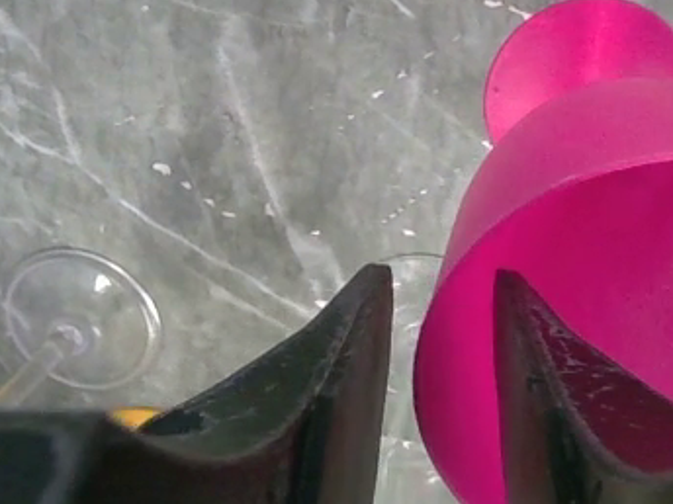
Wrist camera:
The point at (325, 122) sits 28.2 centimeters from the camera.
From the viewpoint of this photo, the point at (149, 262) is 32.6 centimeters away.
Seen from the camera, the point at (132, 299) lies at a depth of 33.6 centimeters.
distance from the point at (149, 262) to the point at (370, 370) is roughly 22.7 centimeters
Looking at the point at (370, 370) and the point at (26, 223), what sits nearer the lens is the point at (370, 370).
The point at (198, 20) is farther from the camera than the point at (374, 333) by 15.6 centimeters.
